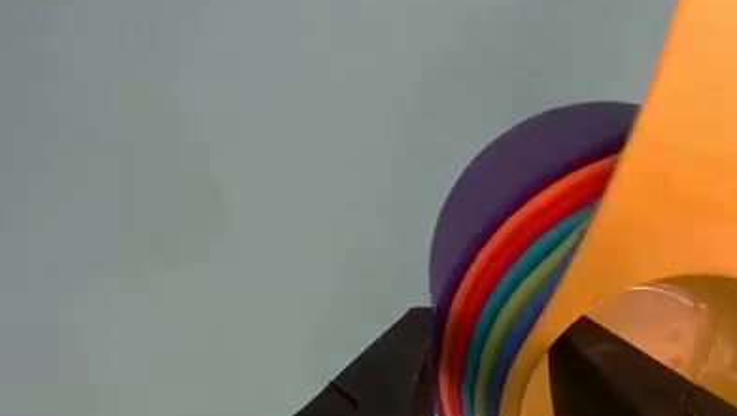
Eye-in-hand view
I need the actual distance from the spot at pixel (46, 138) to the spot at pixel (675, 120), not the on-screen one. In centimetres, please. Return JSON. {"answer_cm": 24.0}
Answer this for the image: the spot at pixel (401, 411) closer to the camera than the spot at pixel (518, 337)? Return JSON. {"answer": true}
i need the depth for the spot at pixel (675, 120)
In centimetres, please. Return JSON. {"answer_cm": 8.2}
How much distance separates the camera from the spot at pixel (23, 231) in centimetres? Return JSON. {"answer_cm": 24.7}
